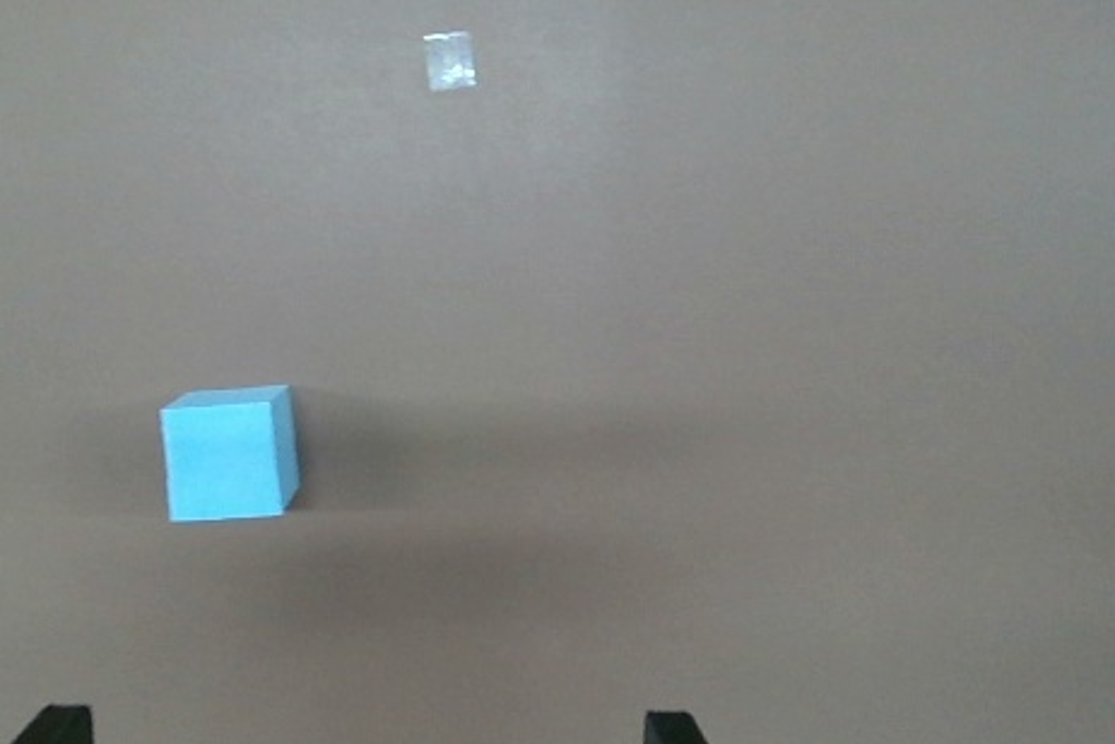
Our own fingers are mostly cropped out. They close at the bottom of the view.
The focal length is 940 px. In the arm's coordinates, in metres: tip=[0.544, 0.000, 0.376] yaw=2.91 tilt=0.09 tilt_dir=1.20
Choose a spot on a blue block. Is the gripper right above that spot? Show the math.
Blue block: pixel (229, 456)
Going straight down, the gripper lands at: (421, 367)
Gap right in the image ≈ -0.100 m
Gap up in the image ≈ -0.035 m
Image right, in the arm's axes = (cos(yaw), sin(yaw)) = (cos(2.91), sin(2.91)) = (-0.973, 0.230)
Image up, in the arm's axes = (-sin(yaw), cos(yaw)) = (-0.230, -0.973)
Move = gap right * image right + gap up * image up = -0.100 * (-0.973, 0.230) + (-0.035) * (-0.230, -0.973) = (0.105, 0.011) m
New position = tip + move = (0.544, 0.000) + (0.105, 0.011) = (0.649, 0.011) m
Distance to move = sqrt(0.105^2 + 0.011^2) = 0.106 m
Lined up (within 0.02 m)? 0.106 >= 0.02, so no
